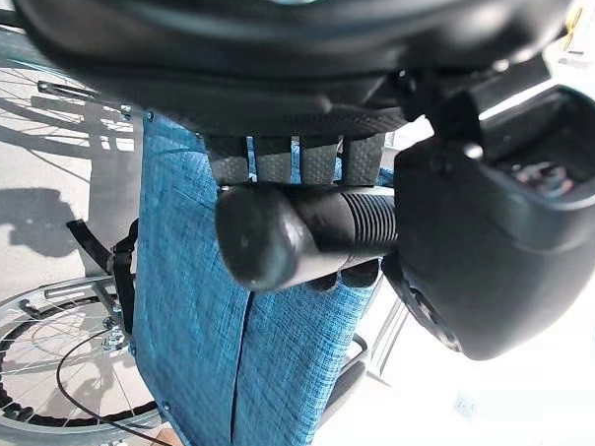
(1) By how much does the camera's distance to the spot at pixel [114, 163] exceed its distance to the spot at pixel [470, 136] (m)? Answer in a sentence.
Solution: Seen from the camera, the spot at pixel [114, 163] lies further off than the spot at pixel [470, 136] by about 0.754 metres.
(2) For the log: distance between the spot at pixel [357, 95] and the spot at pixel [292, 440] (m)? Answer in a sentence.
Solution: The real-world distance between the spot at pixel [357, 95] and the spot at pixel [292, 440] is approximately 0.310 metres.
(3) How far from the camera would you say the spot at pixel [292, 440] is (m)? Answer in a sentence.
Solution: The z-distance from the camera to the spot at pixel [292, 440] is 0.271 metres.
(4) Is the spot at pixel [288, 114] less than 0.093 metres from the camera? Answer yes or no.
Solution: yes
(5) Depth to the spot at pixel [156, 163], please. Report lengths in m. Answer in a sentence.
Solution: The estimated depth of the spot at pixel [156, 163] from the camera is 0.421 metres.
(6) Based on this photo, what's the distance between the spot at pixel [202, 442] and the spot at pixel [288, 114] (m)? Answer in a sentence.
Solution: distance from the spot at pixel [202, 442] to the spot at pixel [288, 114] is roughly 0.491 metres
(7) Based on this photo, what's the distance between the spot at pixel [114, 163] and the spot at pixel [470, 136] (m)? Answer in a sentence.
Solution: The straight-line distance between the spot at pixel [114, 163] and the spot at pixel [470, 136] is 0.924 metres.
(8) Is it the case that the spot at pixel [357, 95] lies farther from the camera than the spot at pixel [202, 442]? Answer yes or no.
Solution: no
